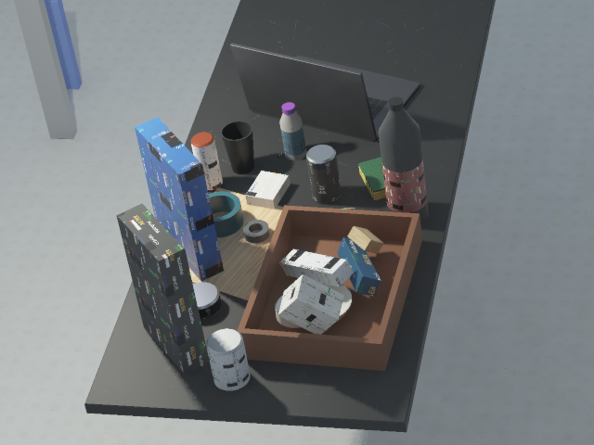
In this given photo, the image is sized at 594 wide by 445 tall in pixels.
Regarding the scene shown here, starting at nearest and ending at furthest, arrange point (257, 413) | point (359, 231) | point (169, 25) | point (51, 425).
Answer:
1. point (257, 413)
2. point (359, 231)
3. point (51, 425)
4. point (169, 25)

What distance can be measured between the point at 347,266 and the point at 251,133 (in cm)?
51.4

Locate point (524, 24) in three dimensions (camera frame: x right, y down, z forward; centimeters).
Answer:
(75.9, -66.0, 618.0)

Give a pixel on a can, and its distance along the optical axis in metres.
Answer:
[208,158], 4.164 metres

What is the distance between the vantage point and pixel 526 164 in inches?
221.21

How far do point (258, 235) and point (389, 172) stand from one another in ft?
1.07

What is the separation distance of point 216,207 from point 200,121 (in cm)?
35.3

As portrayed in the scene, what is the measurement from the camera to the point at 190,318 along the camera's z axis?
3705 mm

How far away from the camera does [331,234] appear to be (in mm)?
4039

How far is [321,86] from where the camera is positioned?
4230mm

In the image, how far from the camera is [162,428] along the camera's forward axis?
4.96 metres

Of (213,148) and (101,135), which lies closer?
(213,148)

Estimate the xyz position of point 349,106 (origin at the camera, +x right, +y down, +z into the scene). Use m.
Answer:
(0.120, -0.266, 4.233)

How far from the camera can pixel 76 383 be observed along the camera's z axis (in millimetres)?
5135

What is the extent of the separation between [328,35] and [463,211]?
103.6 cm

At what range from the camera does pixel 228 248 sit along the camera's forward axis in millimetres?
4063

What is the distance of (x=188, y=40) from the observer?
6357 millimetres

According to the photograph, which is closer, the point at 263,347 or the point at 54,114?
the point at 263,347

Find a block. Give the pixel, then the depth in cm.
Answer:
(365, 239), 391.3 cm
